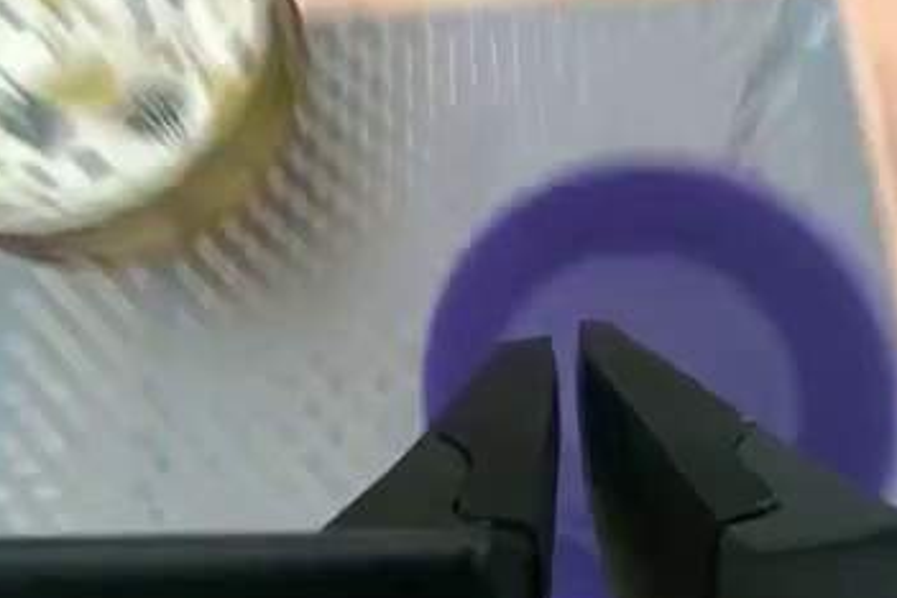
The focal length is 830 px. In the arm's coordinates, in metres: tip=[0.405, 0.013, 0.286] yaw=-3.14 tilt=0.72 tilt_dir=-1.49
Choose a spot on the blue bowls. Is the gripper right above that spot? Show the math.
Blue bowls: pixel (727, 338)
Spot straight below the gripper: (546, 477)
Offset right in the image ≈ 0.051 m
Offset up in the image ≈ 0.029 m
Image right, in the arm's axes = (cos(yaw), sin(yaw)) = (cos(-3.14), sin(-3.14)) = (-1.000, -0.002)
Image up, in the arm's axes = (-sin(yaw), cos(yaw)) = (0.002, -1.000)
Move = offset right * image right + offset up * image up = 0.051 * (-1.000, -0.002) + 0.029 * (0.002, -1.000) = (-0.051, -0.029) m
Goal = tip + move = (0.405, 0.013) + (-0.051, -0.029) = (0.354, -0.016) m
Length of the move = sqrt((-0.051)^2 + (-0.029)^2) = 0.059 m
Lined up (within 0.02 m)? 0.059 >= 0.02, so no
